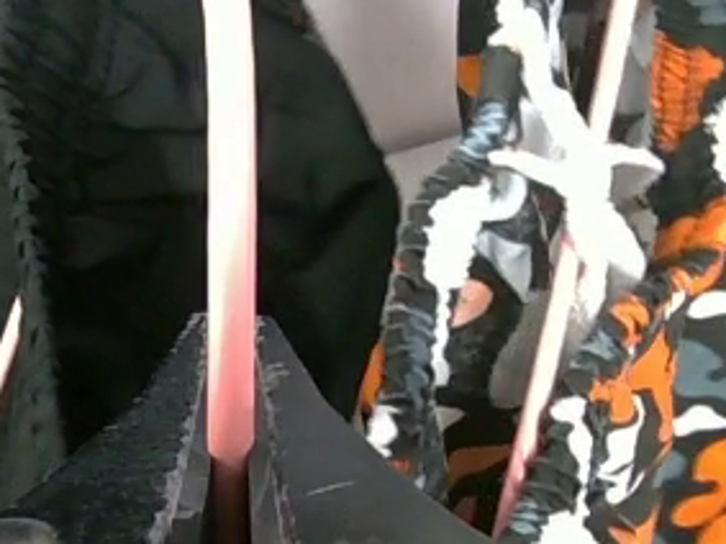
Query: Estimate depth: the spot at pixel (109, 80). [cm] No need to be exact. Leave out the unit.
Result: 22
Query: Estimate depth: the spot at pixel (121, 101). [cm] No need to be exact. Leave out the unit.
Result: 22
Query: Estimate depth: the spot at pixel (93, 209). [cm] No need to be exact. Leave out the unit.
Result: 22
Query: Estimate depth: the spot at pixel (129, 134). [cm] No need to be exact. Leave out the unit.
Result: 22
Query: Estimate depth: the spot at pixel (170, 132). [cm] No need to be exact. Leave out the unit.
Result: 22
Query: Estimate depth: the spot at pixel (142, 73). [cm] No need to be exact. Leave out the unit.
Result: 22
